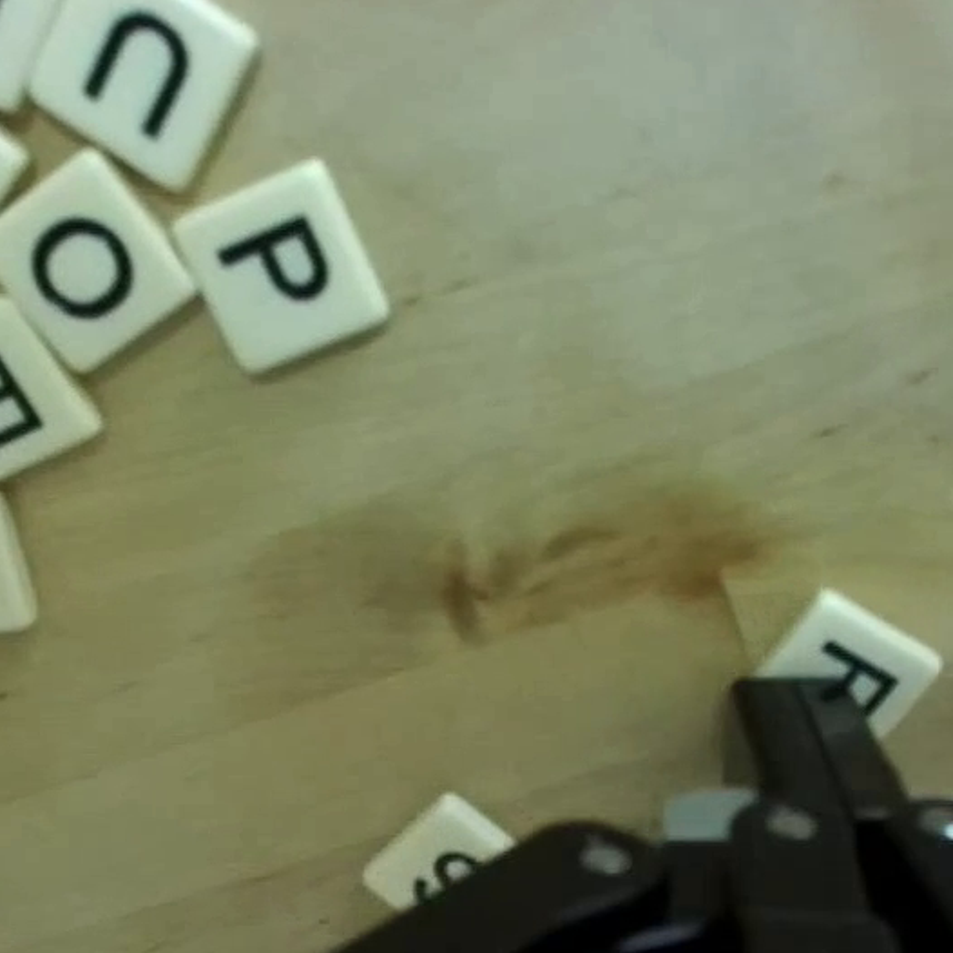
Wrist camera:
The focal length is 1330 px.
[request] How wide does one of the loose tiles measure? No need to be exact.
[reply] 2 cm
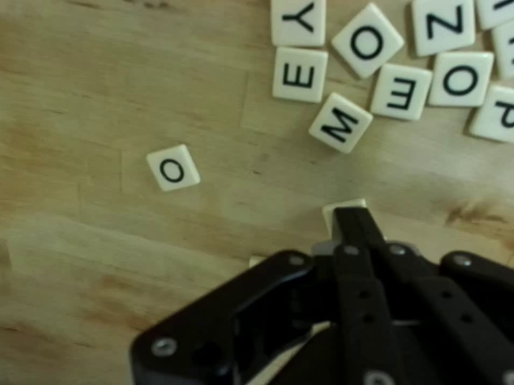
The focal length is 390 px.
[request] How wide does the tiles measure? No need to be exact.
[reply] 2 cm
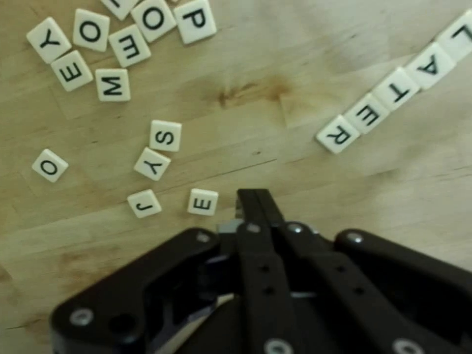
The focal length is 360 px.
[request] How wide does one of the letter tiles measure? No need to be exact.
[reply] 2 cm
